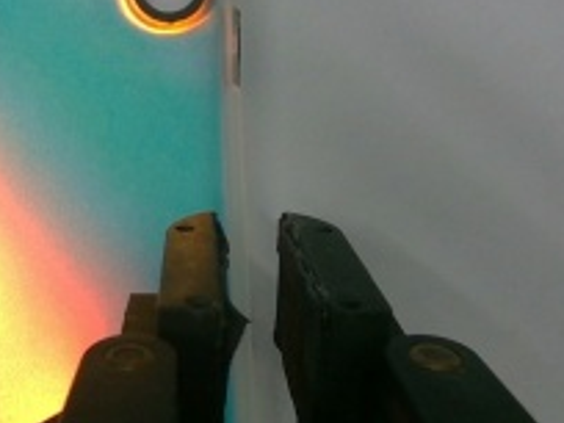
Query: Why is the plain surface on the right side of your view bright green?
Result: It isn't green; it's gray.
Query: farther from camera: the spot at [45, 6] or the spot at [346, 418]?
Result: spot at [45, 6]
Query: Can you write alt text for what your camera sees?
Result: A dark robot gripper points at the edge between a colorful teal, pink and yellow surface and a plain gray one.
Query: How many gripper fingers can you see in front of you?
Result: Two
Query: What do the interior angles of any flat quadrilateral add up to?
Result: The interior angles of any flat quadrilateral add up to 360 degrees.
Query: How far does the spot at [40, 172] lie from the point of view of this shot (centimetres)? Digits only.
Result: 12.0
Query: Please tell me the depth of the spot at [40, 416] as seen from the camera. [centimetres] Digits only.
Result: 11.8
